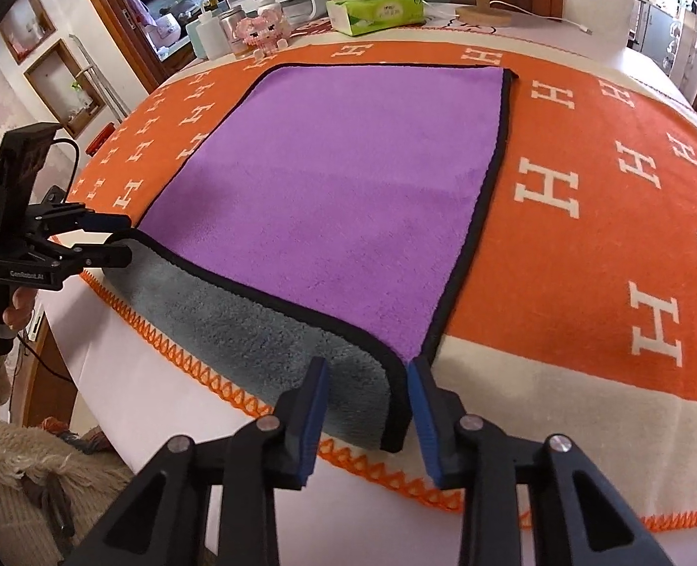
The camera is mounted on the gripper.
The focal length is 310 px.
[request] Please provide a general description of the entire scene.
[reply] A purple cloth with black edging lies on an orange and cream covering patterned with the letter H, and its near edge is folded over to show a grey underside. The covering is spread over a pale surface, with black gripper hardware near the cloth. Various household items, including a green package and a pink animal-shaped object, stand at the far side.
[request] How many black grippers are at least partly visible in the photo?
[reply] Two grippers.
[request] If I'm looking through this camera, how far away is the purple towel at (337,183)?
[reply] Its depth is about 199 mm.
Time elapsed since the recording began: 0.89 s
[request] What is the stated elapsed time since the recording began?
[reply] The stated elapsed time is 0.89 s.
